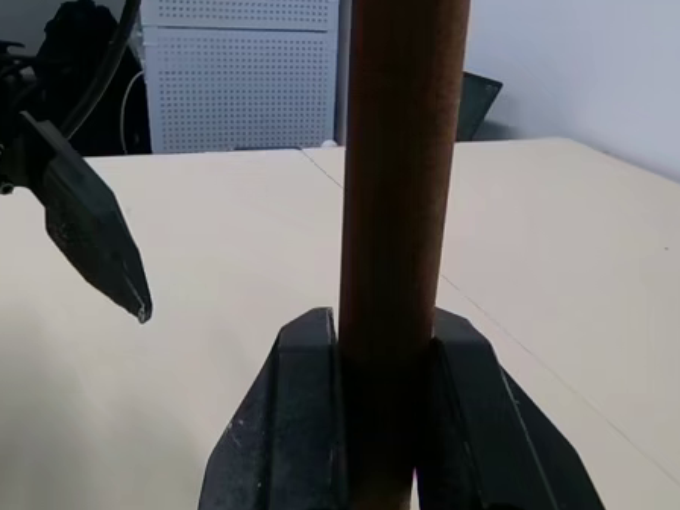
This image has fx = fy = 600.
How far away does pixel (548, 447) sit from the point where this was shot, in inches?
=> 2.6 inches
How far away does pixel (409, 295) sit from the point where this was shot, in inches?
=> 2.9 inches
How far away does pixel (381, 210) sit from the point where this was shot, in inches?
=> 2.8 inches
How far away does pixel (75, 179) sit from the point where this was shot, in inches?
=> 5.8 inches
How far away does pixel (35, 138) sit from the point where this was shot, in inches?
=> 6.1 inches
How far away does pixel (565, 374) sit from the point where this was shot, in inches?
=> 12.6 inches
